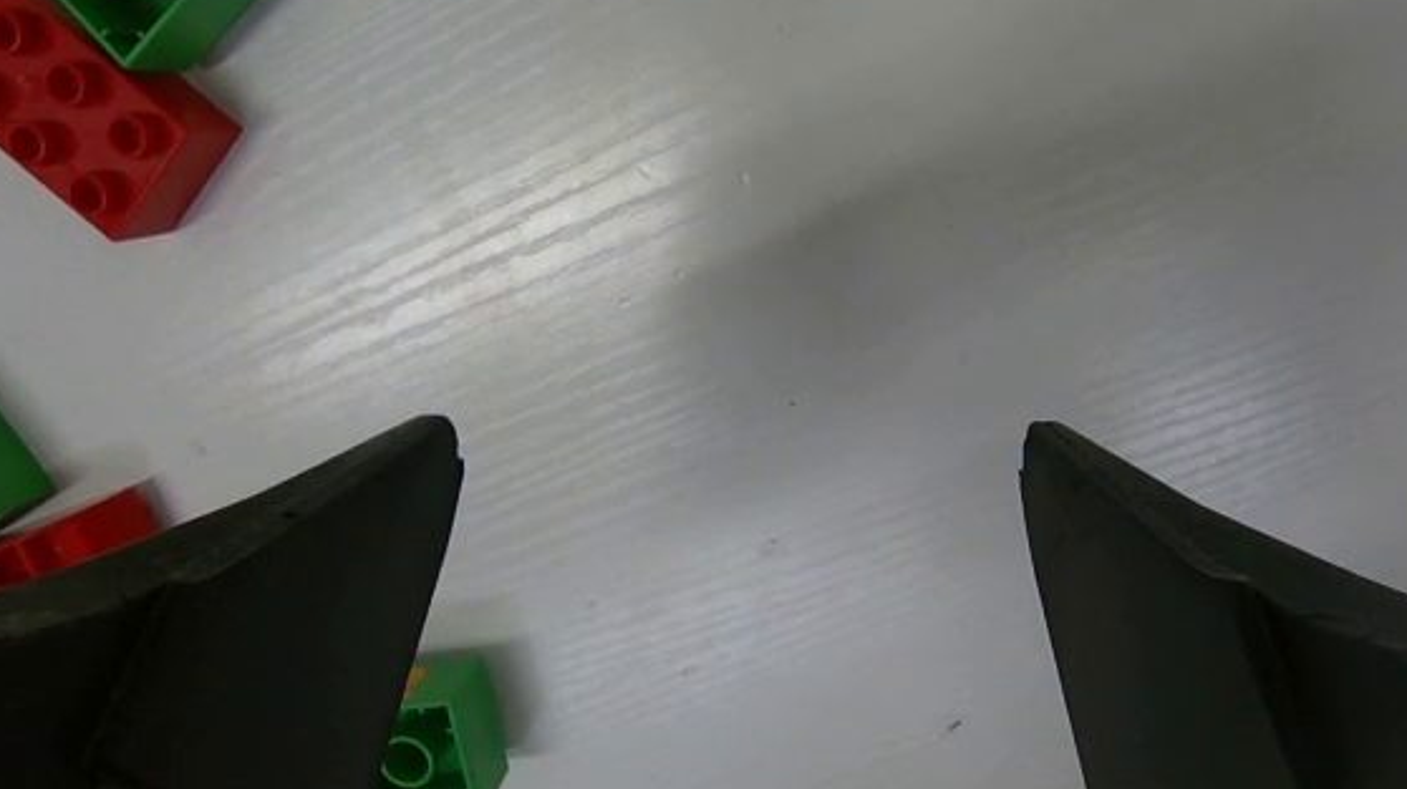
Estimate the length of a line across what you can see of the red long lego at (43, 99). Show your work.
True span ≈ 2.9 cm
Endpoints: (4, 149), (87, 44)
Span in the image = √((87 − 4)² + (149 − 44)²) = 134 px
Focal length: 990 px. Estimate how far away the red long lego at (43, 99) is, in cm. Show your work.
Distance = focal length × true span ÷ span in the image = 990 × 2.9 ÷ 134 = 21.4 cm
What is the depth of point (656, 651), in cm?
23.9
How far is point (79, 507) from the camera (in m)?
0.24
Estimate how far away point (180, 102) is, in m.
0.21
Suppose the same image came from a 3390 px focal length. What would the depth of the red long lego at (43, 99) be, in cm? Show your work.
Distance = focal length × true span ÷ span in the image = 3390 × 2.9 ÷ 134 = 73.4 cm
